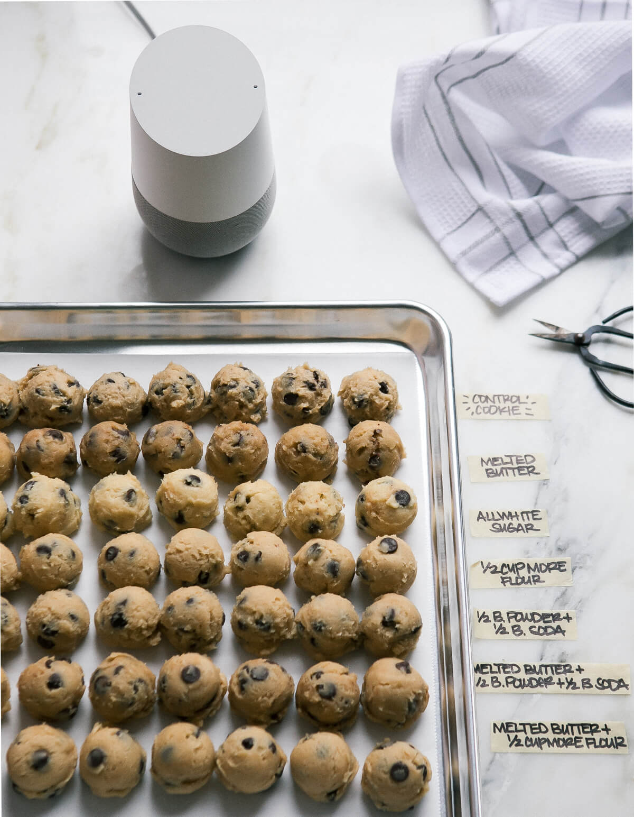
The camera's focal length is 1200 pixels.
Lengthwise, the smart speaker seen at [200, 141] comes in at around 14.6 cm.
The span of the chocolate chip cookie dough seen at [52, 689] from edge to edge is 3.9 cm.
The cookie dough ball seen at [121, 689] is approximately 3.9 cm in width.
The physical width of the pale dough ball seen at [40, 761] comes out to 4.1 cm.
Checking the black scissors seen at [586, 352] against the chocolate chip cookie dough seen at [52, 689], the one with less depth is the chocolate chip cookie dough.
Side to side, the width of the smart speaker seen at [200, 141] is about 8.6 cm.
